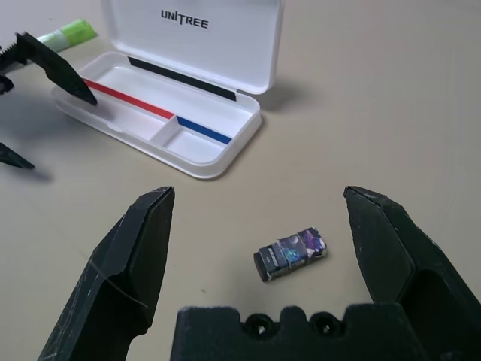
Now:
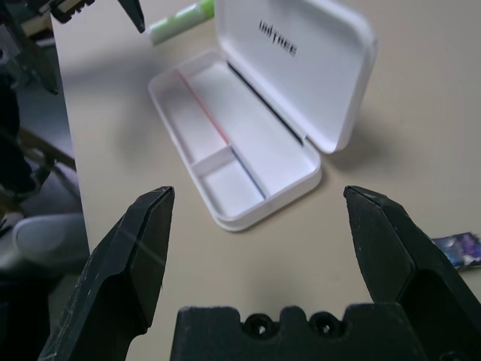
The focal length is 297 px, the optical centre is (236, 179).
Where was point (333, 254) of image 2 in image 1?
[216, 277]
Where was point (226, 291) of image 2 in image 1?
hidden
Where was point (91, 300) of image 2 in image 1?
on the gripper
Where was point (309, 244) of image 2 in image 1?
[193, 270]
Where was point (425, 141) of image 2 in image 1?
[289, 157]
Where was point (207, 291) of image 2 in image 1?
hidden
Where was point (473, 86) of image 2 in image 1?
[321, 107]
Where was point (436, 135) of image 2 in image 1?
[297, 151]
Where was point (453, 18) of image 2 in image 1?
[303, 50]
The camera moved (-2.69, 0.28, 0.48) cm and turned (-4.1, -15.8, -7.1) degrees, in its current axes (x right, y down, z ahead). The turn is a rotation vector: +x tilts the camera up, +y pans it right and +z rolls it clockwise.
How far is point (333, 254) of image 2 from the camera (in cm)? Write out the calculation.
In image 1: (216, 277)
Lens distortion: small
Corrected for the turn = (216, 277) rotated by (4.1, 15.8, 7.1) degrees = (287, 257)
Parallax in x = 287 - 333 = -46 px
Pixels from centre = 287 - 236 = 51 px
Depth = (focal length * move right - pixels from centre * move ahead) / parallax = (297 * (-2.69) - 51 * 0.48) / (-46) = (-798.93 - 24.48) / (-46) = -823.41 / (-46) = 17.9 cm
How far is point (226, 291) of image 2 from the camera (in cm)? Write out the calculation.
In image 1: hidden, so can't triangulate
Depth: about 18.3 cm
